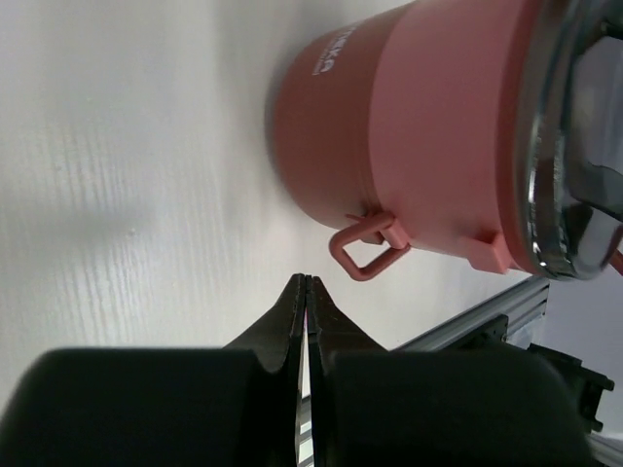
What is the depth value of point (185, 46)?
The camera is 21.2 centimeters from point (185, 46).
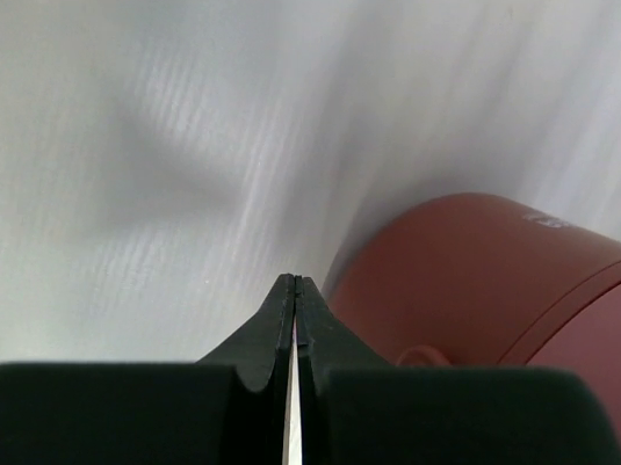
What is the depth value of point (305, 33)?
The camera is 16.1 centimeters from point (305, 33).
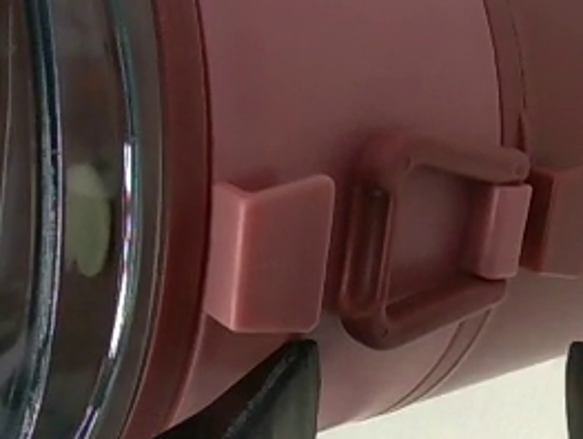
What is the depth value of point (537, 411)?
The camera is 28.5 centimeters from point (537, 411).
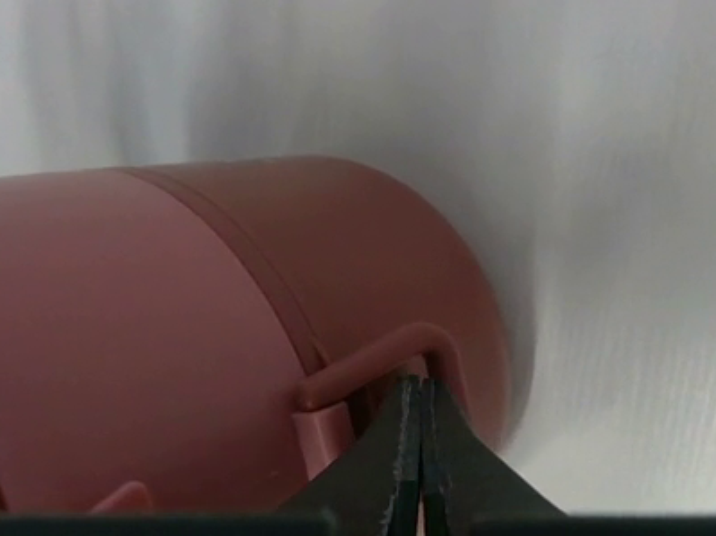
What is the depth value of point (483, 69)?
The camera is 21.5 centimeters from point (483, 69).
